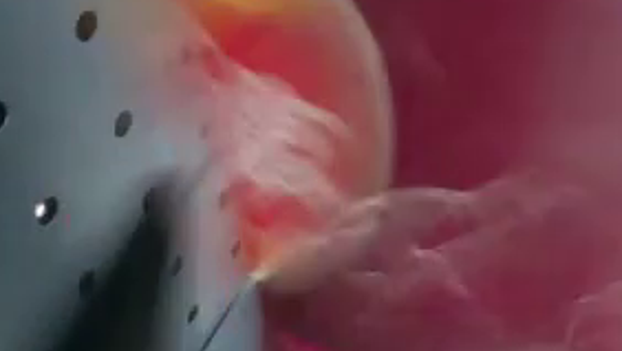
**Question:** Taking 7 cm as the threshold, is the surface at (18, 285) beyond it from the camera? Answer yes or no.
**Answer:** Yes

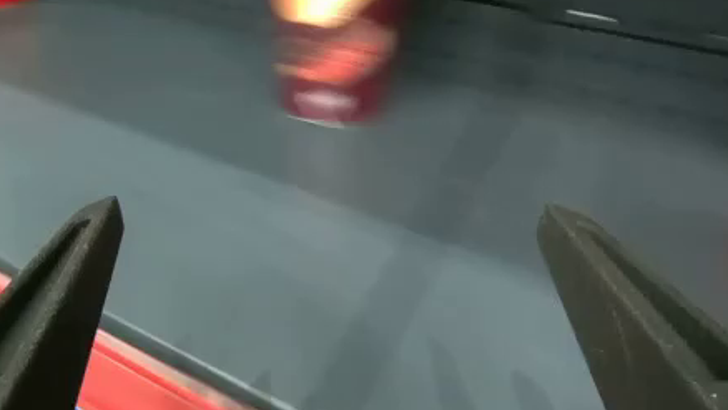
**Question:** Taking 20 cm as the threshold, is the surface at (406, 68) beyond it from the camera? Answer yes or no.
**Answer:** Yes

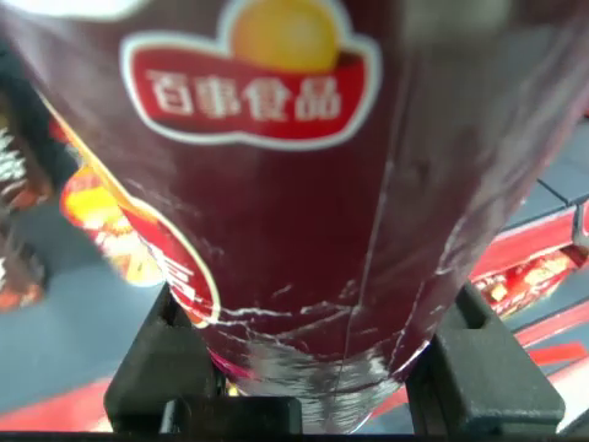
**Question:** Taking 2 cm as the threshold, is the dark maroon cylindrical chip canister at (300, 184) beyond it from the camera? Answer yes or no.
**Answer:** Yes

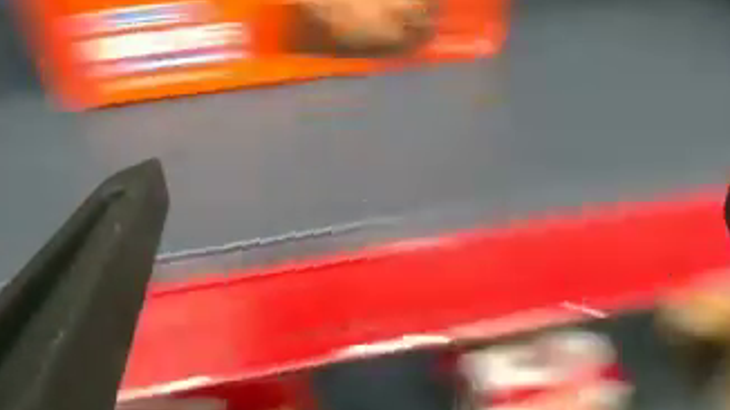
**Question:** Taking 58 cm as the threshold, is the surface at (307, 77) beyond it from the camera? Answer yes or no.
**Answer:** No

